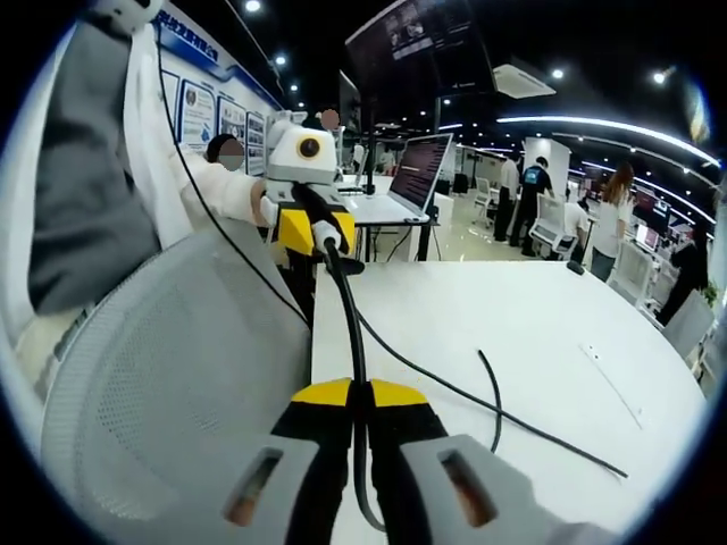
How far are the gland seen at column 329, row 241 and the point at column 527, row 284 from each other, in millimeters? 700mm.
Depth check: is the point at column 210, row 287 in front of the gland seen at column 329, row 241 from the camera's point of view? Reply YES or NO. NO.
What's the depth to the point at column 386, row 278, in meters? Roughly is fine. 0.62m.
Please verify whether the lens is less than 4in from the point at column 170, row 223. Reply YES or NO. NO.
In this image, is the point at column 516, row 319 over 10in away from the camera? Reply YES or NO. YES.
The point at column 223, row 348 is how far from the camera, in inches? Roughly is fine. 9in.
